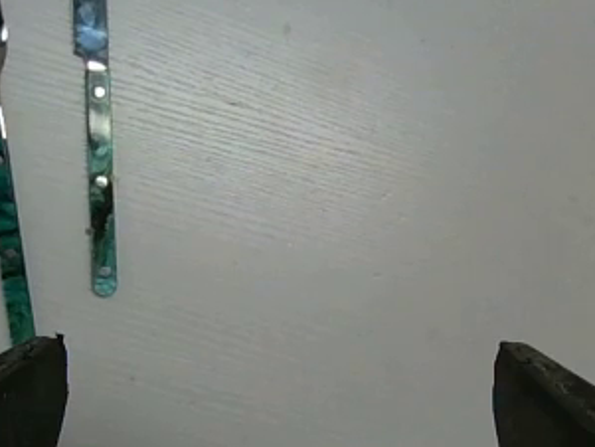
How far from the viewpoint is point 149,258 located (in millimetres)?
410

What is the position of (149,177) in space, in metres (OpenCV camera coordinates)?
(-0.078, -0.024, 0.411)

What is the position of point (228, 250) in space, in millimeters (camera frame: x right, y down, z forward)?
(-37, 15, 419)

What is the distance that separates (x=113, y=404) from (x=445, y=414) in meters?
0.189

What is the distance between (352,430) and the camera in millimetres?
435

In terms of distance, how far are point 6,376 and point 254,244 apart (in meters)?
0.302

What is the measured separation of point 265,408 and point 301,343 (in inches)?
1.61

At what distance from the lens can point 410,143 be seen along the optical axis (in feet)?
1.462

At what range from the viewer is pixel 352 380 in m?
0.435

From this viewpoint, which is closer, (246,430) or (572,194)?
(246,430)

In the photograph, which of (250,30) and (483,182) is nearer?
(250,30)

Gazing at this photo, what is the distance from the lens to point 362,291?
43.7 centimetres

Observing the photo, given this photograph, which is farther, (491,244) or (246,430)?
(491,244)

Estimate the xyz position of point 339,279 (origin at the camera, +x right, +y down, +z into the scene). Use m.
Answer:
(0.023, 0.032, 0.434)

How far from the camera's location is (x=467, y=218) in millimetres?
454

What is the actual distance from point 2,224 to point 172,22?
0.136 metres

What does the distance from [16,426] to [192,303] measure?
0.290 m

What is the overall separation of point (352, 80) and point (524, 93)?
0.351 feet

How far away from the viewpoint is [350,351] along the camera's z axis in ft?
1.427

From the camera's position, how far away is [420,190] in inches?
17.58

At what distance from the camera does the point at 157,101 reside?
0.412m
